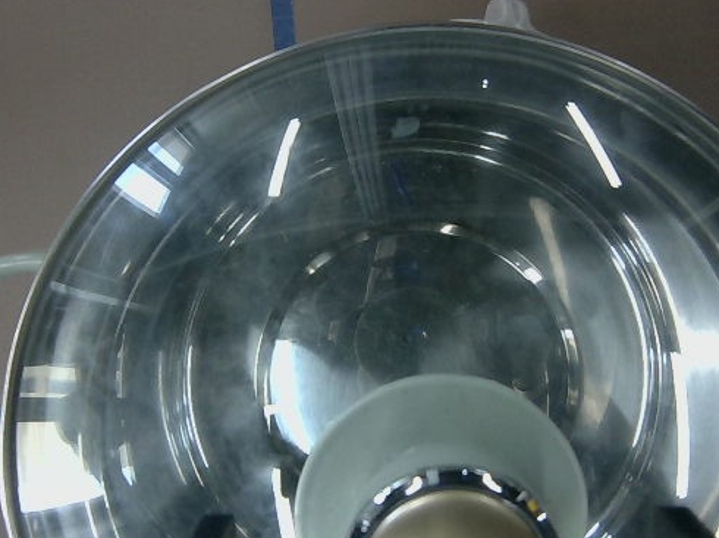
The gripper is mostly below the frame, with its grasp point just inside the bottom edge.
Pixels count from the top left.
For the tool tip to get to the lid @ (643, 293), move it 8 cm right, 4 cm up and 9 cm forward.
